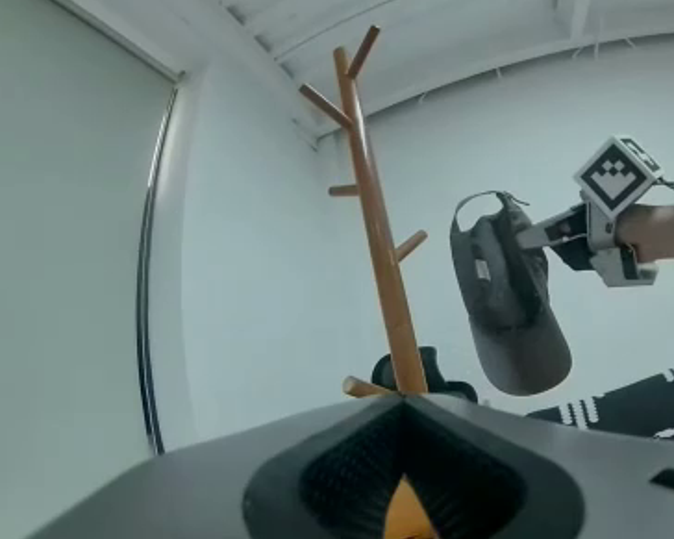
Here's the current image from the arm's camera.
Question: Find the real distance, not the image one, between the cap seen at (510, 306) and the stand seen at (382, 256). Tell me briefly.
Answer: Estimated: 201 mm.

Question: From the camera's point of view, which is nearer: the stand seen at (382, 256) or point (165, 206)? Tell me briefly.
Answer: The stand seen at (382, 256) is in front.

Question: distance camera the cap seen at (510, 306)
Tell me briefly.
Answer: Somewhere near 344 mm.

Question: Point (297, 54) is how far from the camera? Tell me briefly.
Answer: Maybe 1539 mm.

Question: does point (647, 249) sit closer to the lens than point (610, 47) does
Return a boolean.
Answer: true

Question: Measure the straight-line distance from point (165, 206) to point (573, 163). Tell me briefly.
Answer: That's roughly 2054 mm.

